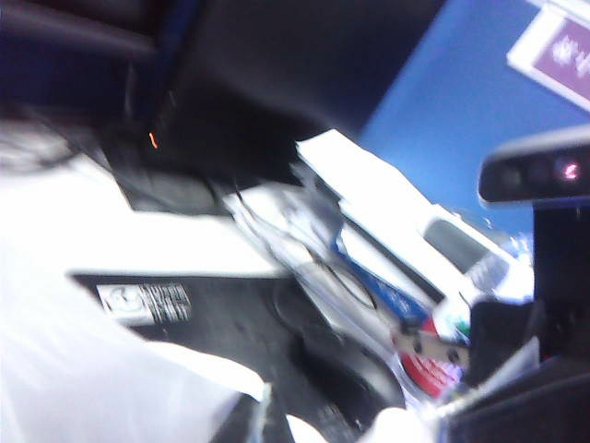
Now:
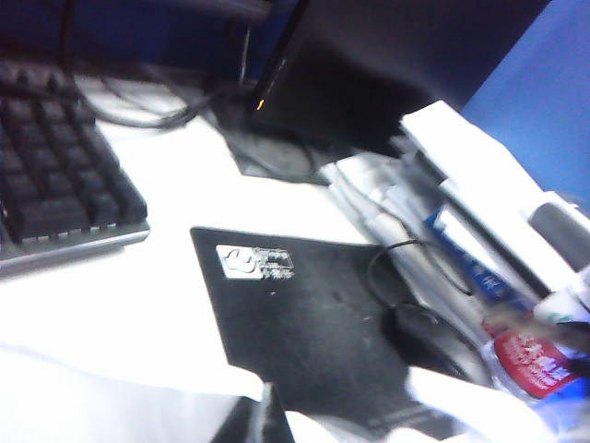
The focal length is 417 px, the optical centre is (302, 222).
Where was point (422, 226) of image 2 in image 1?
[326, 249]
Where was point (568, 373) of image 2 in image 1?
[463, 372]
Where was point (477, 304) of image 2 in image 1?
[383, 317]
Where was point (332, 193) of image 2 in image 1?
[235, 223]
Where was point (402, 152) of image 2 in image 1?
[302, 180]
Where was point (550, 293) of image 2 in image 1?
[444, 297]
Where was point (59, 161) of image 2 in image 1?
out of view
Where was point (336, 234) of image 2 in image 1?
[240, 264]
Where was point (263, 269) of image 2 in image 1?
[152, 306]
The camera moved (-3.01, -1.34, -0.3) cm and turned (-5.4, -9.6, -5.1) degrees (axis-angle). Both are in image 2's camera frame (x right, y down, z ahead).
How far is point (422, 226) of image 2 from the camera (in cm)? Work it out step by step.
In image 1: (326, 249)
Lens distortion: small
With the camera's turn undone = (326, 249) rotated by (5.4, 9.6, 5.1) degrees = (396, 215)
Disparity in x = 396 - 422 = -26 px
Pixels from centre = 396 - 302 = 94 px
Depth = (focal length * move right - pixels from centre * move ahead) / disparity = (417 * (-3.01) - 94 * (-0.3)) / (-26) = (-1255.17 - (-28.2)) / (-26) = -1226.97 / (-26) = 47.2 cm
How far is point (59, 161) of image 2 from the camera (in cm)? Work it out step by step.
In image 1: out of view, so can't triangulate
Estimated depth: about 25.4 cm
